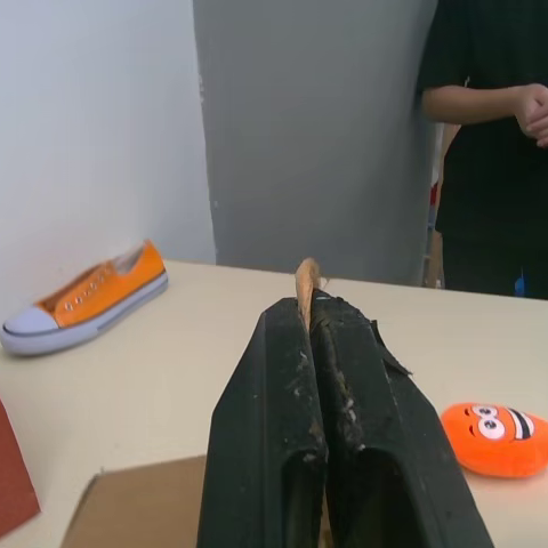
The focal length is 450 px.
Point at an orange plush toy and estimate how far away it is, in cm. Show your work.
Position in the image: (502, 442)
Edge pixels: (494, 474), (504, 407)
Apparent size = √((504 - 494)² + (474 - 407)²) = 68 px
Real size ≈ 5.1 cm
Distance from the camera = focal length · real size / apparent size = 450 · 5.1 / 68 = 33.8 cm
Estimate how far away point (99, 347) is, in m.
0.566
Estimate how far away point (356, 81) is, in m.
0.910
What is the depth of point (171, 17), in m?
0.828
